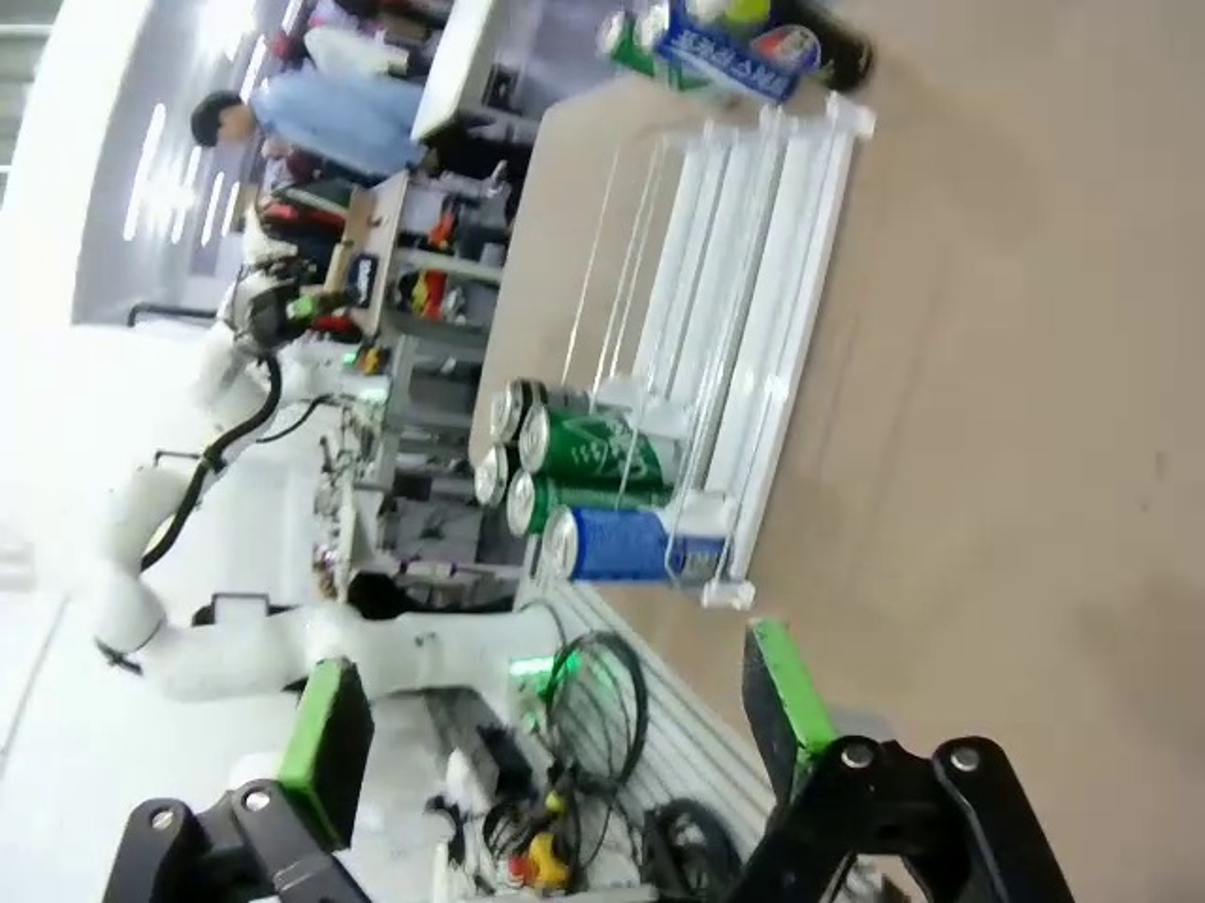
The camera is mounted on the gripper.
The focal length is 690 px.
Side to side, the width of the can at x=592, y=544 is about 5.0 centimetres.
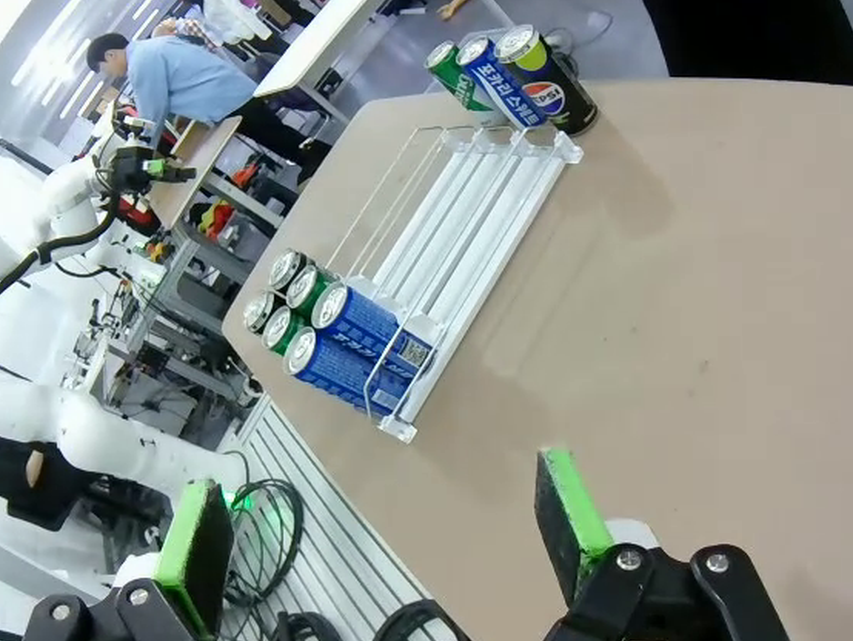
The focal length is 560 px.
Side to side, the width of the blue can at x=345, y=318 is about 5.1 centimetres.
